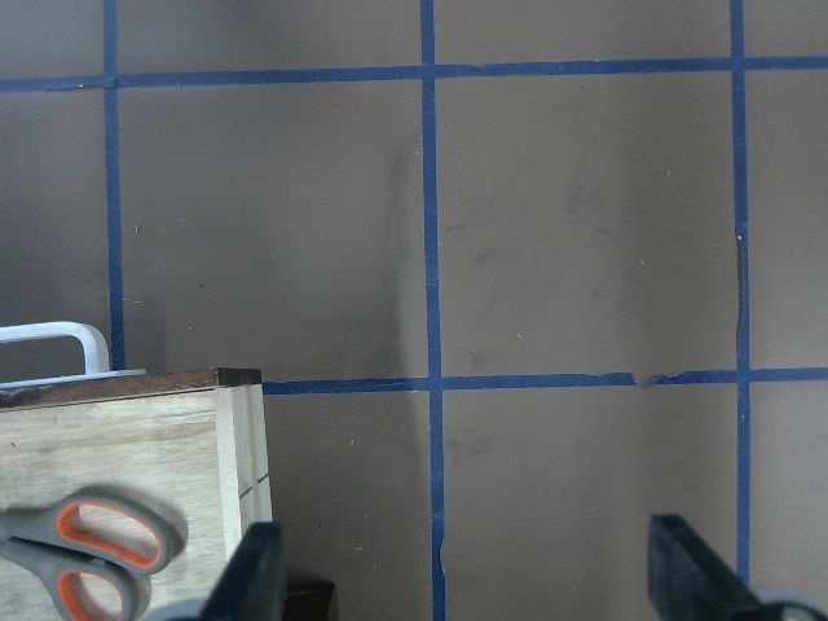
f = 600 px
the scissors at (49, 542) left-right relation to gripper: Left.
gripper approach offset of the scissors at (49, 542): 172 mm.
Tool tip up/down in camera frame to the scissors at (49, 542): Down.
